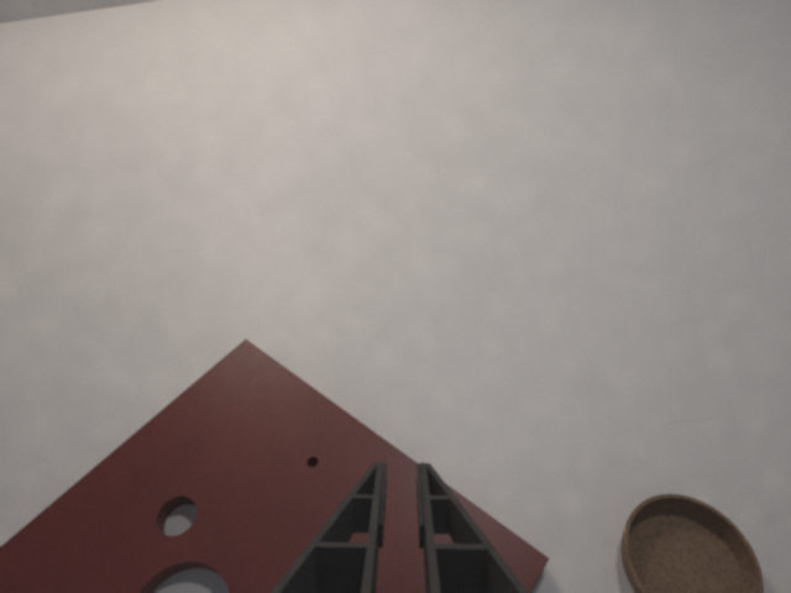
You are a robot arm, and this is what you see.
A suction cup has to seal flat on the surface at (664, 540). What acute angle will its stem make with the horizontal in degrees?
90 deg.
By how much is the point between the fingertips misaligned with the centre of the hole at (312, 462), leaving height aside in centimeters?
5 centimeters.
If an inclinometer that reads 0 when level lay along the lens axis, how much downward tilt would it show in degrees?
49 deg.
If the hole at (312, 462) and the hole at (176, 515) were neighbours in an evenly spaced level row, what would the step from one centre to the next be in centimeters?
6 centimeters.
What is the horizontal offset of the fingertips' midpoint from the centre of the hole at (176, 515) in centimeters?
9 centimeters.
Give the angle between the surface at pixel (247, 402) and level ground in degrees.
0 deg.
